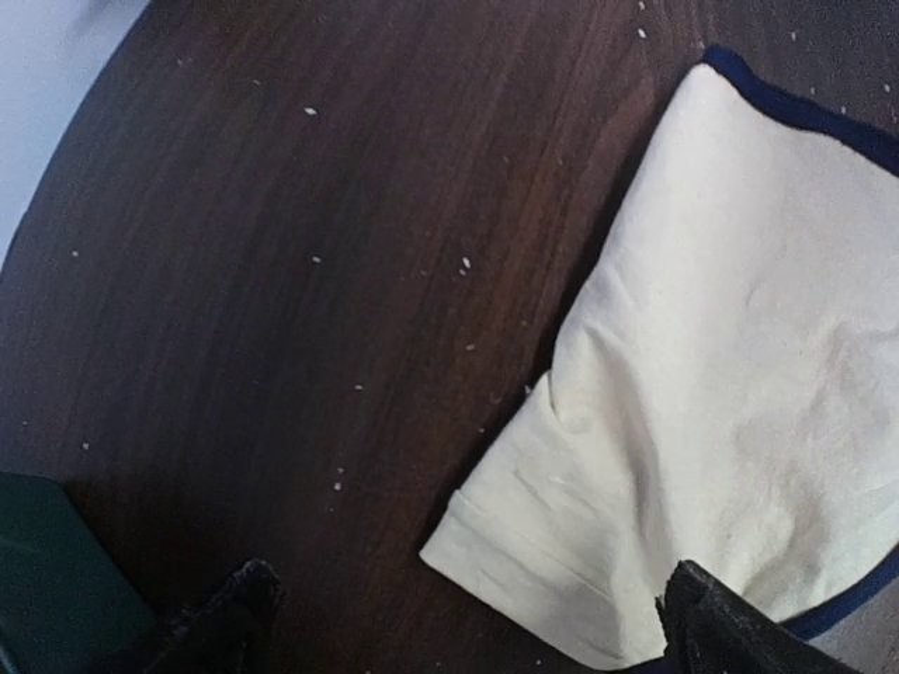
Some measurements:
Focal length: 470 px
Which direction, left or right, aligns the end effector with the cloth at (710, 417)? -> right
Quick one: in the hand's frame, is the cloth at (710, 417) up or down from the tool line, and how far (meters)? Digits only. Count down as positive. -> -0.02
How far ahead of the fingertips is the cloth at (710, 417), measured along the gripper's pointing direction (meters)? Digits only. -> 0.04
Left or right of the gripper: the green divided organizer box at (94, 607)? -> left
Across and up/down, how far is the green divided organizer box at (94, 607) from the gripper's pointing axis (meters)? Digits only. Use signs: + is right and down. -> [-0.15, 0.06]
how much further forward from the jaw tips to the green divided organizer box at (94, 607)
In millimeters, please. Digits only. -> 11
